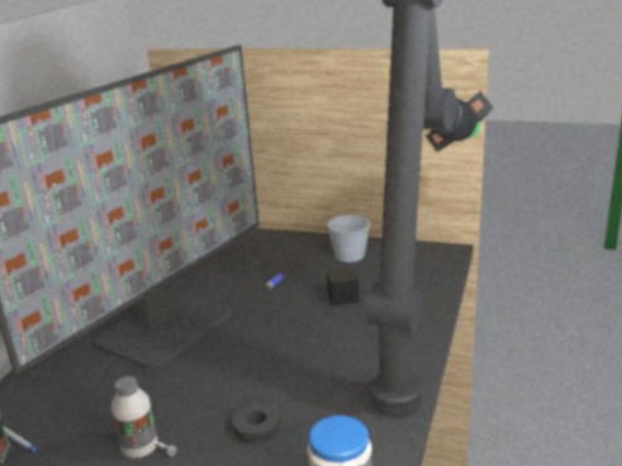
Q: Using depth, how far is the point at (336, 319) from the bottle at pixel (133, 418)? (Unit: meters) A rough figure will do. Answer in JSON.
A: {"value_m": 0.5}
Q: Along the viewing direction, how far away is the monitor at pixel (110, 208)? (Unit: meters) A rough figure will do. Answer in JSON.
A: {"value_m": 1.2}
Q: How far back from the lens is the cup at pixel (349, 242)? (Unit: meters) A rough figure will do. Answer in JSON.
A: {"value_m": 1.5}
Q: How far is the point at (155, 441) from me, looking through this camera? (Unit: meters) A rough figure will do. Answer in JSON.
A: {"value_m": 1.0}
